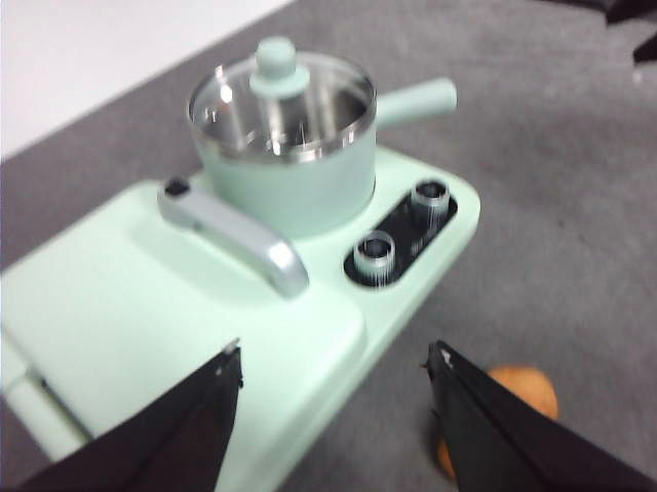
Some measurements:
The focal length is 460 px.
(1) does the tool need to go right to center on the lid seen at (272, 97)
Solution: no
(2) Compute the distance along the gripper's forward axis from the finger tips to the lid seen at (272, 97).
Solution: 285 mm
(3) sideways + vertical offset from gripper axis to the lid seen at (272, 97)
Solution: left 52 mm / up 52 mm
